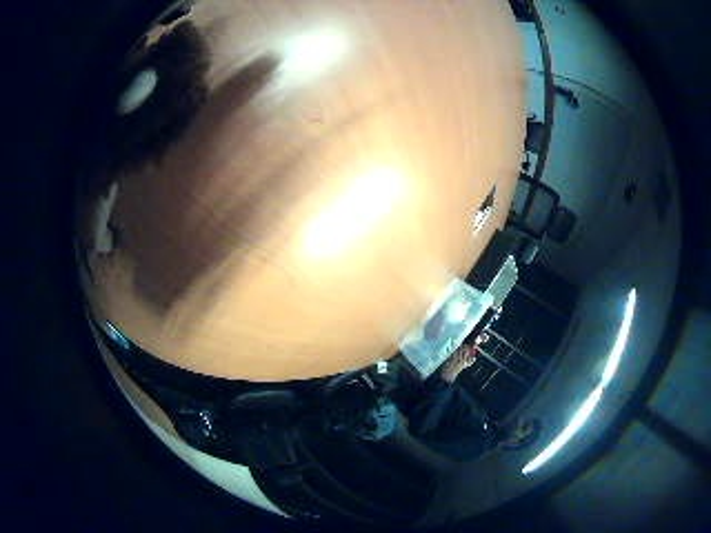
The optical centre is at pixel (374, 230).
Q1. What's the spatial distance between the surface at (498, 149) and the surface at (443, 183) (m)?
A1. Somewhere around 0.333 m.

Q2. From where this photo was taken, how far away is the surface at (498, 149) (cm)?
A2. It's 39.2 cm away.

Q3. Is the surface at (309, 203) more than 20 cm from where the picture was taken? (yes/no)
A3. No

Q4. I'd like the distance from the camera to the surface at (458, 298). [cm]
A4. The camera is 61.0 cm from the surface at (458, 298).

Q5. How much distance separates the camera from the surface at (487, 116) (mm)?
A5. It's roughly 269 mm from the lens.

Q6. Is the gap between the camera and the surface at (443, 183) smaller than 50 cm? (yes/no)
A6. Yes

